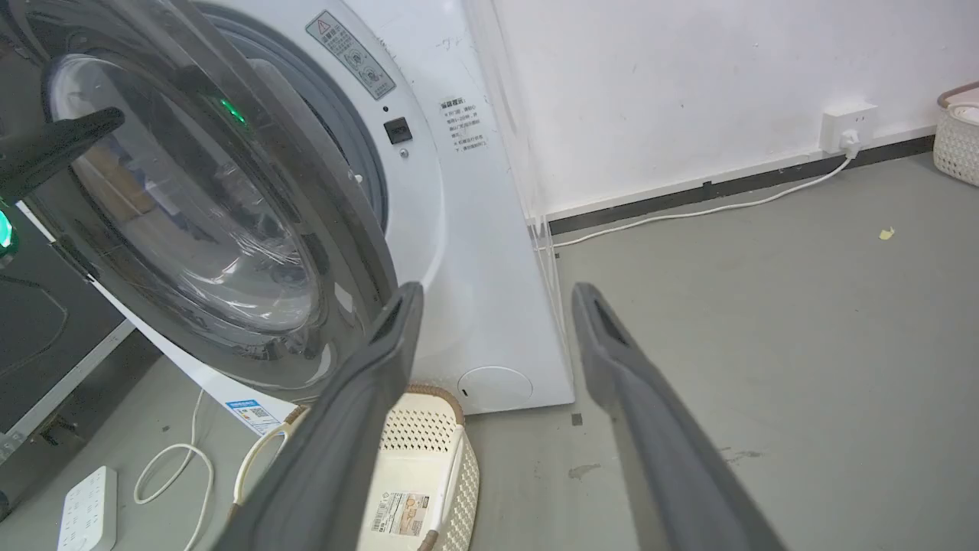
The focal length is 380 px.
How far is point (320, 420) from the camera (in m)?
0.068
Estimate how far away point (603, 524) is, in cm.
47.1
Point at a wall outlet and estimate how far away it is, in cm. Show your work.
Location: (854, 115)
Edges: (821, 128), (875, 128)
Span in pixels = 875 - 821 = 54 px
Real span ≈ 11.1 cm
Distance = focal length · real span / span in pixels = 380 · 11.1 / 54 = 78.1 cm
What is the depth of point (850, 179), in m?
0.818
